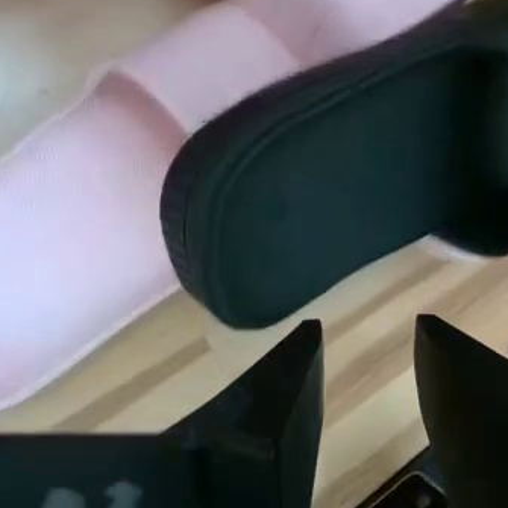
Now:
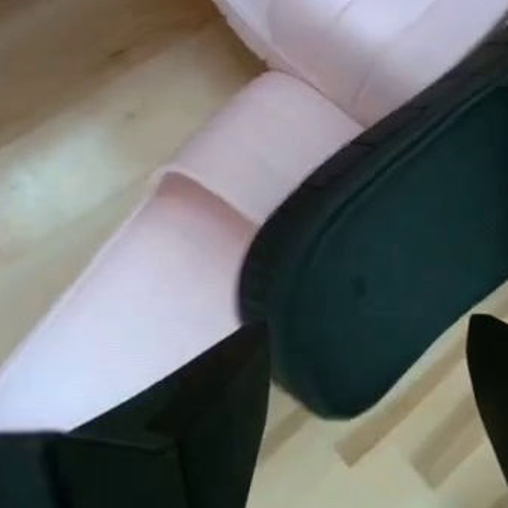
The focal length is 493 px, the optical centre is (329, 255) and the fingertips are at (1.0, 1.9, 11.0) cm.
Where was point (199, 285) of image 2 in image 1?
[122, 191]
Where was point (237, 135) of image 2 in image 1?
[185, 52]
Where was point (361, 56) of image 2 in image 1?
[317, 4]
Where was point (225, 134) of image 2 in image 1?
[173, 48]
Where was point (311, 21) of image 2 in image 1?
out of view
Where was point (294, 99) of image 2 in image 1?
[247, 32]
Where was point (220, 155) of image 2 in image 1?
[167, 64]
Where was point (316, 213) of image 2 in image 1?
[251, 125]
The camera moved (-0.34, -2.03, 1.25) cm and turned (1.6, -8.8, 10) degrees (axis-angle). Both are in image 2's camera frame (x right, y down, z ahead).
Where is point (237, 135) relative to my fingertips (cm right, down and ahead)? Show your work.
Same point in image 1: (185, 52)
Lens distortion: small
With the camera's turn undone = (185, 52) rotated by (-1.6, 8.8, -10) degrees = (235, 95)
Shift in y = 95 - 135 = -40 px
Pixels from centre = 95 - 255 = -160 px
Depth = (focal length * move down - pixels from centre * move ahead) / shift = (493 * (-2.03) - (-160) * 1.25) / (-40) = (-1000.79 - (-200)) / (-40) = -800.79 / (-40) = 20.0 cm
Right of the camera = (x - centre x) * depth / focal length = (237 - 329) * 20.0 / 493 = -3.7 cm
Down from the camera = (y - centre y) * depth / focal length = (135 - 255) * 20.0 / 493 = -4.9 cm
Offset = (right, down, depth) - fingertips = (-3.7, -4.9, 20.0) - (1.0, 1.9, 11.0) = (-4.7, -6.8, 9.0) cm
If I closed now, would that point be between the fingertips? no
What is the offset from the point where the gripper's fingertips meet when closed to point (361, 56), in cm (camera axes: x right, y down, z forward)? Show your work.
Same point in image 1: (317, 4)
Lens distortion: small
With the camera's turn undone = (317, 4) rotated by (-1.6, 8.8, -10) degrees = (350, 20)
Shift in y = 20 - 56 = -36 px
Pixels from centre = 20 - 255 = -235 px
Depth = (focal length * move down - pixels from centre * move ahead) / shift = (493 * (-2.03) - (-235) * 1.25) / (-36) = (-1000.79 - (-293.75)) / (-36) = -707.04 / (-36) = 19.6 cm
Right of the camera = (x - centre x) * depth / focal length = (361 - 329) * 19.6 / 493 = 1.3 cm
Down from the camera = (y - centre y) * depth / focal length = (56 - 255) * 19.6 / 493 = -7.9 cm
Offset = (right, down, depth) - fingertips = (1.3, -7.9, 19.6) - (1.0, 1.9, 11.0) = (0.3, -9.8, 8.6) cm
If I closed now, would that point be between the fingertips? no
